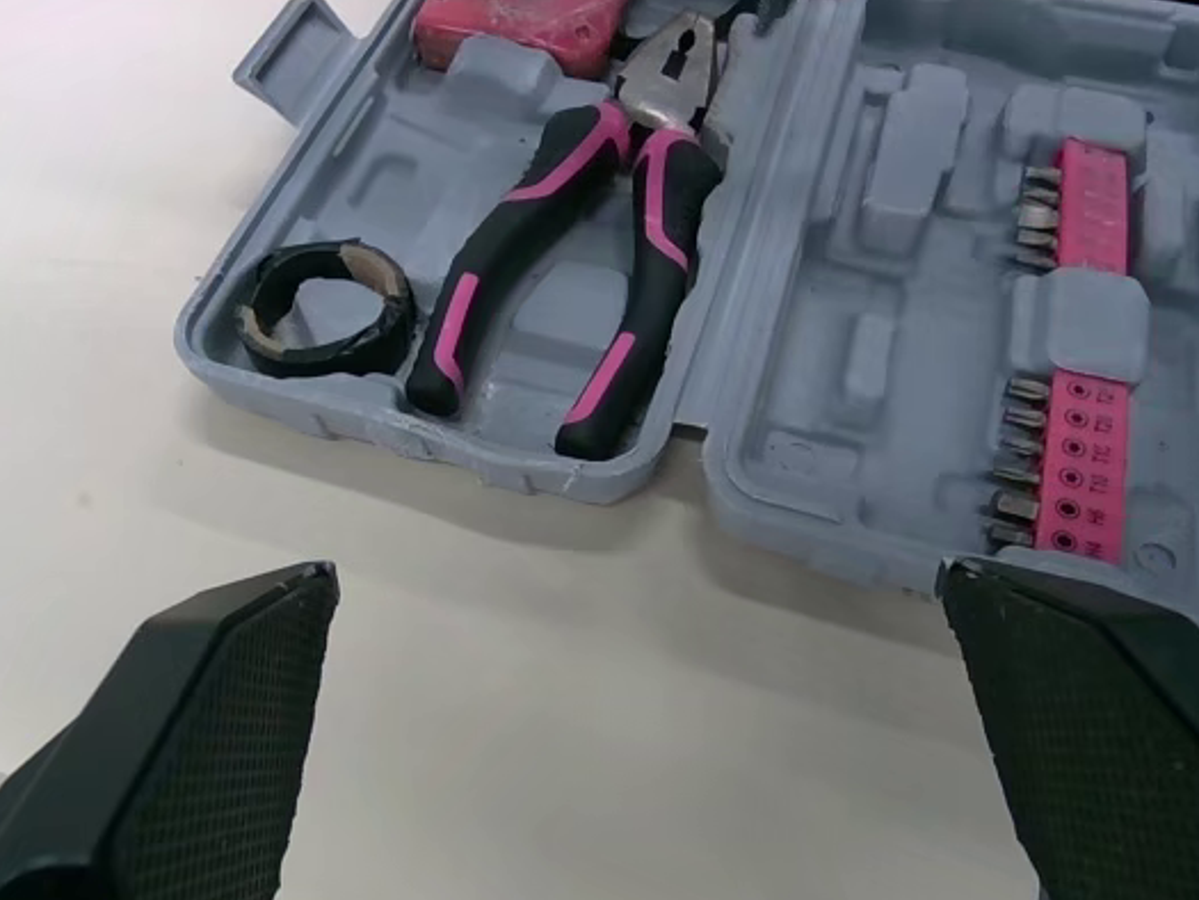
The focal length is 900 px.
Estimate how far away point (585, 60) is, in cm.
27.5
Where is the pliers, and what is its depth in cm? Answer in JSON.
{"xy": [668, 81], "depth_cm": 26.3}
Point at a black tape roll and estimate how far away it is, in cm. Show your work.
Pixel: (377, 348)
Edges: (238, 311), (413, 305)
Size in pixels = sqrt((413 - 238)^2 + (311 - 305)^2) = 175 px
Physical size ≈ 4.5 cm
Depth = focal length * physical size / size in pixels = 900 * 4.5 / 175 = 23.1 cm
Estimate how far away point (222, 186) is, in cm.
28.7
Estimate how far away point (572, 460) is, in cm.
19.7
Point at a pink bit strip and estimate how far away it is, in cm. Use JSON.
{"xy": [610, 126], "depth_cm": 24.8}
